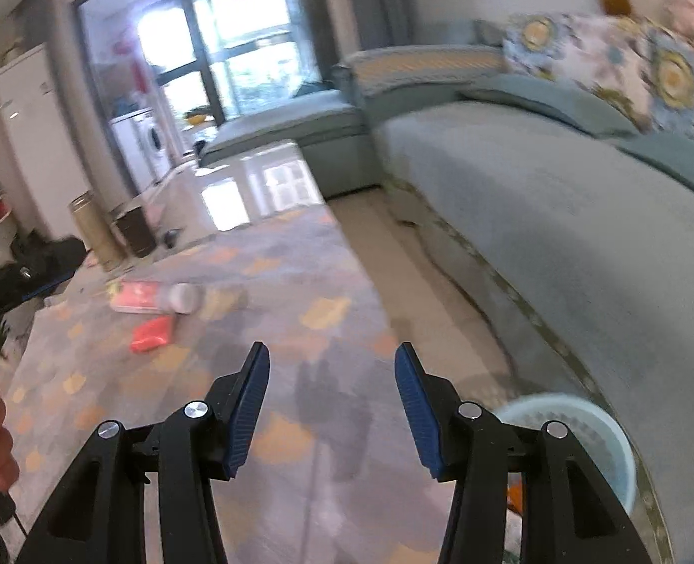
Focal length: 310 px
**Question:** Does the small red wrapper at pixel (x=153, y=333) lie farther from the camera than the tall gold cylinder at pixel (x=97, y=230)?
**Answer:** No

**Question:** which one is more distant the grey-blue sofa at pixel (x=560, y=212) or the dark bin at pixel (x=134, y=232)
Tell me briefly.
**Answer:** the dark bin

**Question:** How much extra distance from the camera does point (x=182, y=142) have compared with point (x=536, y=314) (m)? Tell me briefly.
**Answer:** Just about 2.545 m.

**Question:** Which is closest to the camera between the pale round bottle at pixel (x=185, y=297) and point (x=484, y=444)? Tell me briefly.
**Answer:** It's point (x=484, y=444).

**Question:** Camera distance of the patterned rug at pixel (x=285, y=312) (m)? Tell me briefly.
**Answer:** 0.345 m.

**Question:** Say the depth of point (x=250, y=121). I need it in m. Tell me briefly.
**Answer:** Close to 1.333 m.

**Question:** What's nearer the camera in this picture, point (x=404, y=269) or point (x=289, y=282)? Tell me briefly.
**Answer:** The nearer one is point (x=289, y=282).

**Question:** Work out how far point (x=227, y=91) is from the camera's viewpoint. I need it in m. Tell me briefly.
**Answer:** About 2.890 m from the camera.

